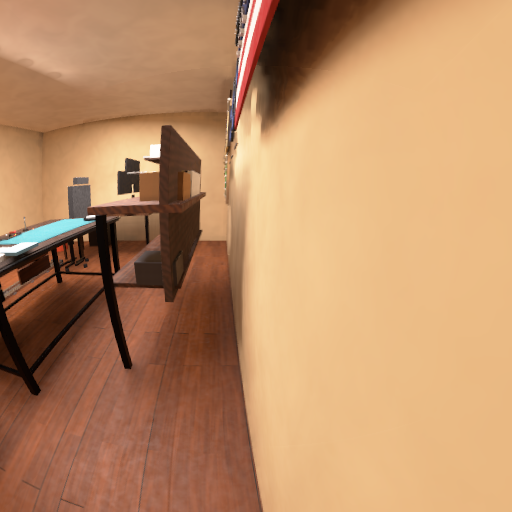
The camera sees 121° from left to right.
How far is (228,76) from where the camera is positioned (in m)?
2.651

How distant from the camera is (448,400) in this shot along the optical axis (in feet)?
0.302

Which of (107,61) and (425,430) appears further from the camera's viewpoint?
(107,61)

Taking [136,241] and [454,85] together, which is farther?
[136,241]

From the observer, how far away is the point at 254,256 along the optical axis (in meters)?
0.901

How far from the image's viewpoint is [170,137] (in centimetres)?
105.2

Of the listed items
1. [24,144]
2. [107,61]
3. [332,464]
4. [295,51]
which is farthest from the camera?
[24,144]

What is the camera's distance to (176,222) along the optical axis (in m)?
1.387

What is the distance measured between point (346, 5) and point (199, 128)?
500.7 centimetres

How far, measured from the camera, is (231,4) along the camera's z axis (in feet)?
3.821

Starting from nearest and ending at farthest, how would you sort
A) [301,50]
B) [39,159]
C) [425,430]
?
1. [425,430]
2. [301,50]
3. [39,159]

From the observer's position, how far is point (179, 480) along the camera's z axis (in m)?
0.722

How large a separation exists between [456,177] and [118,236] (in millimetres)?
5687

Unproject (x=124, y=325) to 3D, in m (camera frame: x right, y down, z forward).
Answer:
(-1.179, 0.623, 1.895)

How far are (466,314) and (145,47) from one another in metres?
3.012

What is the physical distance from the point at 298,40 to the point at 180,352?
1.866 metres

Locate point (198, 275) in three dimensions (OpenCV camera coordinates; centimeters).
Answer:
(-77.0, 26.1, 317.8)

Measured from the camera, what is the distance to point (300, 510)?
0.270 metres

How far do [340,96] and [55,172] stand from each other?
643.0cm

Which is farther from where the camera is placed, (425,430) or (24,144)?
(24,144)

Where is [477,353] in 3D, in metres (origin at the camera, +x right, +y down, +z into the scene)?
(0.114, 0.050, 0.081)

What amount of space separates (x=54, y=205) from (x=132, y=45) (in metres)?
4.575

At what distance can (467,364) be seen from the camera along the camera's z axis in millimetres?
86
